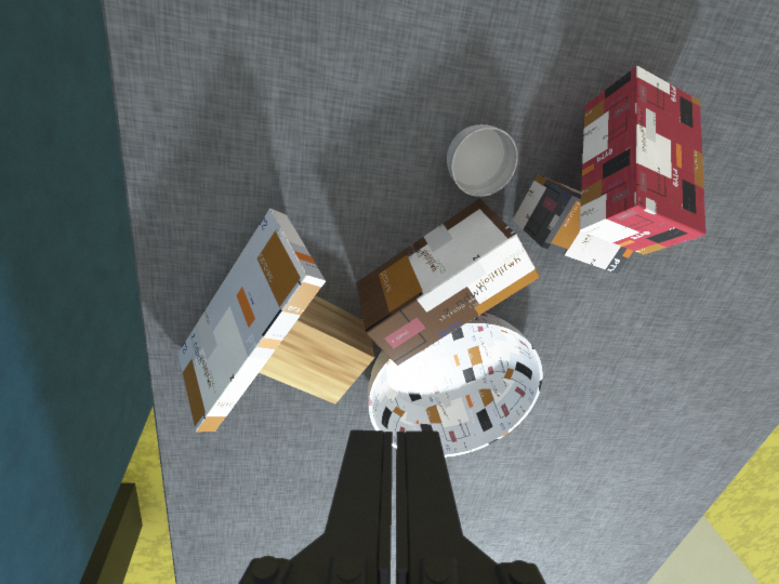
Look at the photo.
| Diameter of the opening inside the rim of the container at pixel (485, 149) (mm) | 43 |
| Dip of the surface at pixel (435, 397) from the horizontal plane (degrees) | 0 |
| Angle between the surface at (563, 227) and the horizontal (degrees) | 0 |
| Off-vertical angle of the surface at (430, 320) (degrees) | 90 |
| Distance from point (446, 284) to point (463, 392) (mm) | 176 |
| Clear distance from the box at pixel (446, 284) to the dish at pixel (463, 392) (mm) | 6 |
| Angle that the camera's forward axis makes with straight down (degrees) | 32 |
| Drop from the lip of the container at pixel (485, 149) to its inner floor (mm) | 18 |
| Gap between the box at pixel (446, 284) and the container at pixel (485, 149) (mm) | 9 |
